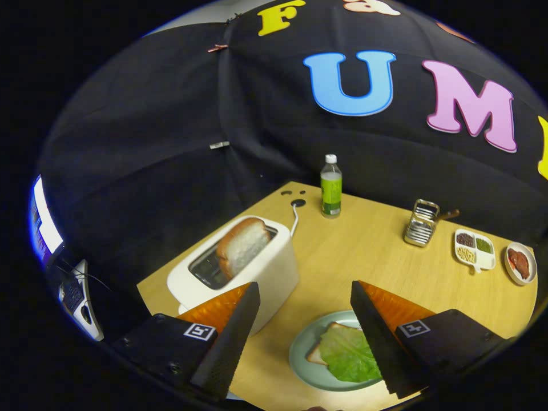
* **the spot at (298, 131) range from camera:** 28.5 inches
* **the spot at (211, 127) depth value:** 33.0 inches
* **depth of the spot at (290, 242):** 11.6 inches
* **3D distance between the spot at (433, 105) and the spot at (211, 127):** 37.1 inches
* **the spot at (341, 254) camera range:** 16.6 inches
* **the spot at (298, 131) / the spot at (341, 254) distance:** 23.0 inches
